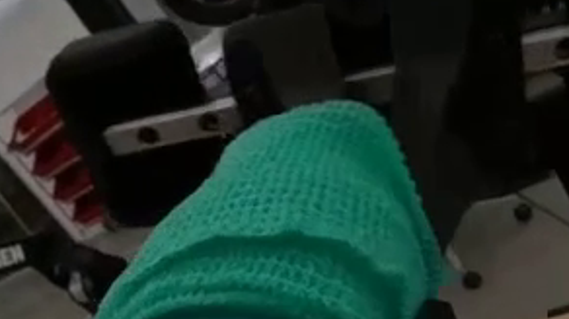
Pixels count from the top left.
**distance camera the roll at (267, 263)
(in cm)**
8.9 centimetres

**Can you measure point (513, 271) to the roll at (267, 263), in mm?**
2271 millimetres

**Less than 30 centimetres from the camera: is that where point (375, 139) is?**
Yep

